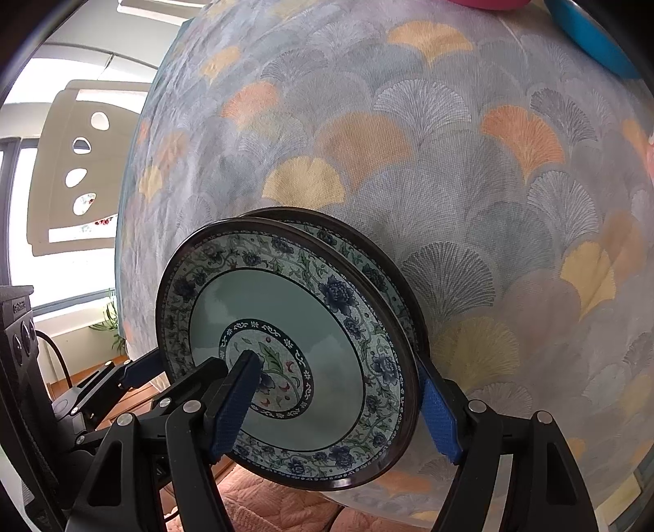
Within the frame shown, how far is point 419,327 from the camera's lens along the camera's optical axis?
0.11 metres

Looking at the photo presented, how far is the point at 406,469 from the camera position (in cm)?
14.2

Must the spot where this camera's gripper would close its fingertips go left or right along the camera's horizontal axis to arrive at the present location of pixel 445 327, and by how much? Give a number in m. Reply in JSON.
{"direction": "right", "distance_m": 0.061}

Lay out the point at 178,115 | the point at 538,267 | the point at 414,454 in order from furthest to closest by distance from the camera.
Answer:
the point at 178,115, the point at 414,454, the point at 538,267

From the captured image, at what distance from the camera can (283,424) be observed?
0.13 meters

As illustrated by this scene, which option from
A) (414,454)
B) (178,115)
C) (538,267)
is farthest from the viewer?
(178,115)

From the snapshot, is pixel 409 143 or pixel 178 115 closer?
pixel 409 143

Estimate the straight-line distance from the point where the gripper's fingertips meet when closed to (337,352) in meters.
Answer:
0.02

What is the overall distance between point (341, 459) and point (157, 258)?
0.27 metres

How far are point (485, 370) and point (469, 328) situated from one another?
2.8 cm

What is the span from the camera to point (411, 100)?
109 millimetres

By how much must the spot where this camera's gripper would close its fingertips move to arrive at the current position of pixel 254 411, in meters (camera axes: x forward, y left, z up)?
(0.007, 0.046, -0.039)

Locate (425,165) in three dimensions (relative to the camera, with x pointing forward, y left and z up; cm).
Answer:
(11.4, -5.1, 6.4)

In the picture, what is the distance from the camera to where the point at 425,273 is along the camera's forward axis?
0.12 metres

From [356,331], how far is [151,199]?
0.923 feet

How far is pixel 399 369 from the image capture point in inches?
3.67

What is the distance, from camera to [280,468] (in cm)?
12.6

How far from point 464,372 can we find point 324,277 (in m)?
0.10

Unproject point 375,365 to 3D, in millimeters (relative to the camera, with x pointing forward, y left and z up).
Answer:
(104, -20, -34)

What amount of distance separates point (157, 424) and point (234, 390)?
0.03m

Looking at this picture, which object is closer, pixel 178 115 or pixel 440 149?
pixel 440 149

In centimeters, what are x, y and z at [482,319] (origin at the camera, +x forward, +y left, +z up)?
(11.2, -8.0, -1.7)

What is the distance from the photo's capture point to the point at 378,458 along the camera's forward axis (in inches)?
4.19

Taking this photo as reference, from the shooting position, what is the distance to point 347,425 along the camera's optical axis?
119 millimetres

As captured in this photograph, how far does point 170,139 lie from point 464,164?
0.949ft

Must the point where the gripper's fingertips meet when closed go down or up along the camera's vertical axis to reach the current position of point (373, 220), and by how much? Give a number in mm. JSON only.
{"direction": "up", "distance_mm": 72}
